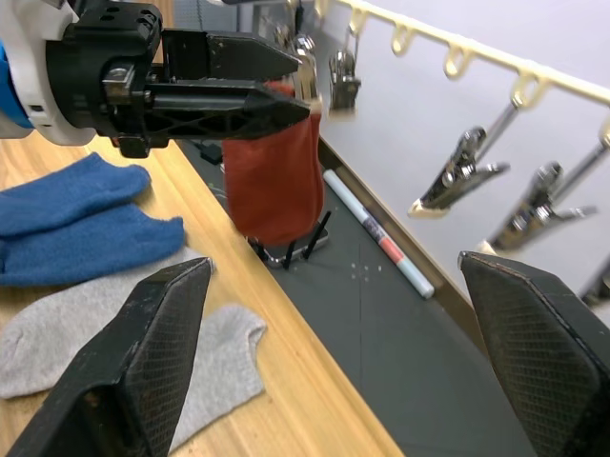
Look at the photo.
The z-distance from the camera to the point at <211, 256> is 378 mm.
In this image, the depth of the point at <177, 109> is roughly 161 mm.
Of the point at <110, 163> and the point at <45, 336>, the one with the larger depth is the point at <110, 163>.
The scene depth at the point at <207, 50> is 201 mm.
The camera sees the point at <60, 336> at a depth of 298 mm.
